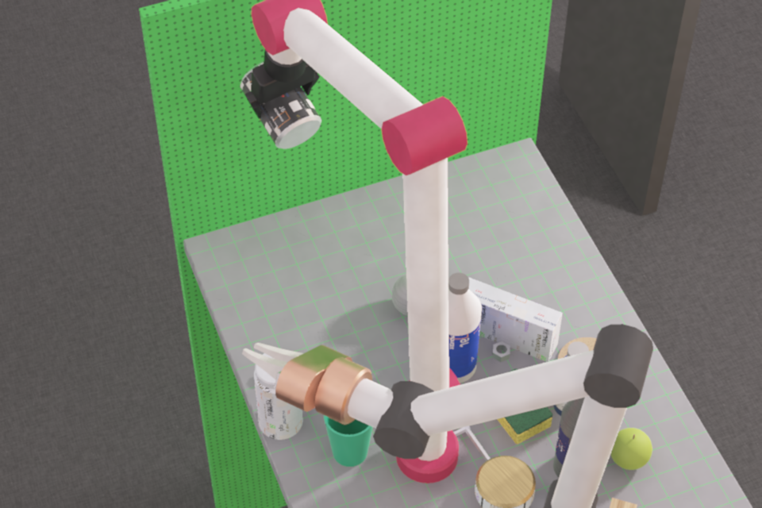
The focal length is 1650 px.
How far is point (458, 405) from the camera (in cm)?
194.9
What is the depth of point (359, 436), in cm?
231.0
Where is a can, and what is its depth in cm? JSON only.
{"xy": [505, 483], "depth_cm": 233.3}
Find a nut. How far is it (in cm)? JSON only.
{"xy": [501, 347], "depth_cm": 251.3}
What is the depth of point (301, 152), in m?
2.595
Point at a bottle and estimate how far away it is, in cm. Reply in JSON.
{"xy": [463, 327], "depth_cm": 236.6}
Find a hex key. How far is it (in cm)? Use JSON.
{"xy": [473, 440], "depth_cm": 241.1}
